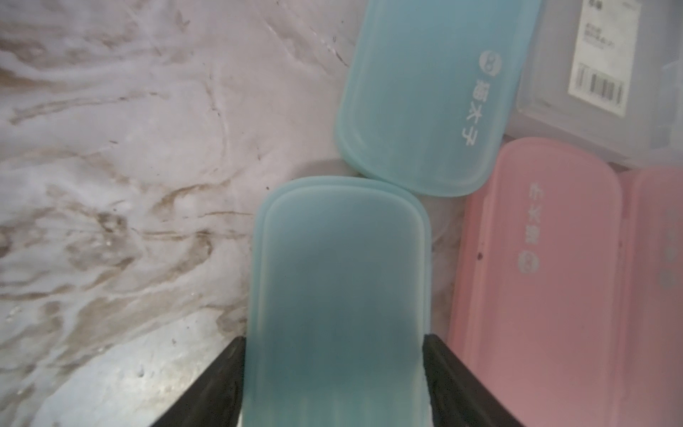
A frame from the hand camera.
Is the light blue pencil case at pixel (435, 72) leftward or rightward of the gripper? Right
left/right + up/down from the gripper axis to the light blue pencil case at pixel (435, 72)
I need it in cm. Right 4.0 cm and up 9.2 cm
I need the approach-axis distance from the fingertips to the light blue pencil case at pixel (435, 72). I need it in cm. 5.2 cm
